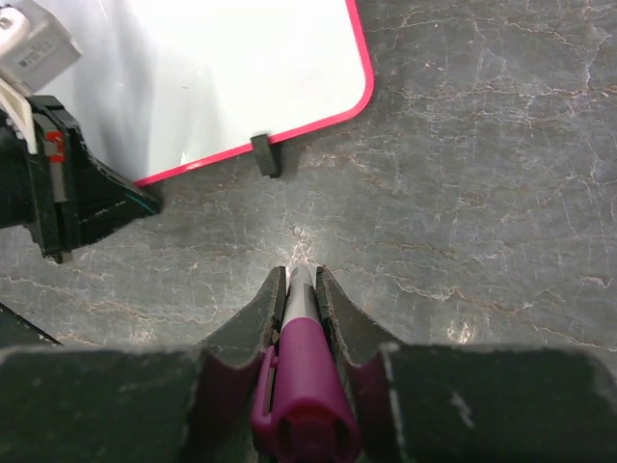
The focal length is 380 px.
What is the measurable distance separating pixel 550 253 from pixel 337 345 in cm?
22.8

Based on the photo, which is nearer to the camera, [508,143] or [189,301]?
[508,143]

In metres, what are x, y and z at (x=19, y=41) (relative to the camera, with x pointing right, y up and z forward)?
(-0.145, 0.096, 0.189)

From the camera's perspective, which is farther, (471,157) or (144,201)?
(144,201)

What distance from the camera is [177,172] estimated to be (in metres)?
0.326

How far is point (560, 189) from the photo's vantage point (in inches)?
9.87

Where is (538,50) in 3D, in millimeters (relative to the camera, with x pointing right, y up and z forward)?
(166, 130, 267)

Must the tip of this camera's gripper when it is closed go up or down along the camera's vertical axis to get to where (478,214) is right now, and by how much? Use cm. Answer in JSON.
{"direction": "up", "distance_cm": 3.0}

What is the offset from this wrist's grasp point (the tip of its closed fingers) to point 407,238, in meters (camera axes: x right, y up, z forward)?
(0.076, 0.013, 0.127)

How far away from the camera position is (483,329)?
254mm

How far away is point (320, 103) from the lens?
280mm

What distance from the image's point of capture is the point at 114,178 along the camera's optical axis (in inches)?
11.11

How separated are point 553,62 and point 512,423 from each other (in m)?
0.311

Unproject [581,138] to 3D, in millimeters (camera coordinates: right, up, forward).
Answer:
(185, 63, 251)

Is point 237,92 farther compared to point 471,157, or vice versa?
point 237,92

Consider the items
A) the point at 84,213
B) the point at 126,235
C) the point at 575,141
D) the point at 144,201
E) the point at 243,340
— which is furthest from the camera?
the point at 126,235

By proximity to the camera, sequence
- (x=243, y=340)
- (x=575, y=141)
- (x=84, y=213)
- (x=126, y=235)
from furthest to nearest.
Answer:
(x=126, y=235)
(x=84, y=213)
(x=575, y=141)
(x=243, y=340)

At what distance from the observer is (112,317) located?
34.6cm

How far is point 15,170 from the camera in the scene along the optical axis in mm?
225

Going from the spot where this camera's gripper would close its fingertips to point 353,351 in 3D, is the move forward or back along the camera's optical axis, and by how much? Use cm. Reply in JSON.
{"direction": "back", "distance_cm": 7.6}

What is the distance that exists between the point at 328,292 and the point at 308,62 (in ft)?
0.703

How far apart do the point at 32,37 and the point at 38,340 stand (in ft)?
0.977

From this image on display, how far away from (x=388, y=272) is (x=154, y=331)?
0.209 m

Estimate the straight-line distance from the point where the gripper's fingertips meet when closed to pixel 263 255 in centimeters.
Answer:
16.3

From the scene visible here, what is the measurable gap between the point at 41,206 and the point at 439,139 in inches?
10.74

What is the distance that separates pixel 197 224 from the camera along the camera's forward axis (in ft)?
1.086

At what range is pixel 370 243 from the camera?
0.284 meters
